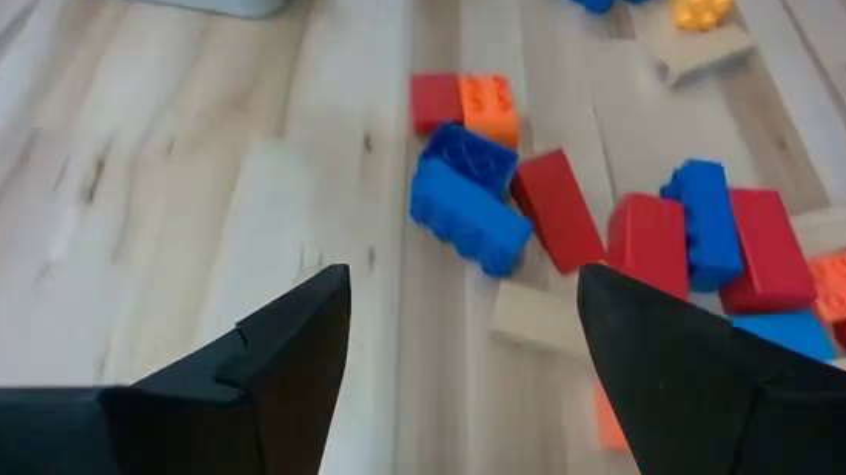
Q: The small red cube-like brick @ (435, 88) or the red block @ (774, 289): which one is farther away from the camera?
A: the small red cube-like brick
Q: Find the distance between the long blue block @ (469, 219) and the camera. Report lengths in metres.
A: 0.245 m
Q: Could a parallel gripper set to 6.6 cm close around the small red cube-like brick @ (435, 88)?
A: yes
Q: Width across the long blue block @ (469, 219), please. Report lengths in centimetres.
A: 3.4 cm
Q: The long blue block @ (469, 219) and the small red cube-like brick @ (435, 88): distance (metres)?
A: 0.099 m
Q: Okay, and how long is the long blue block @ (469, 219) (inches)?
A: 2.5 in
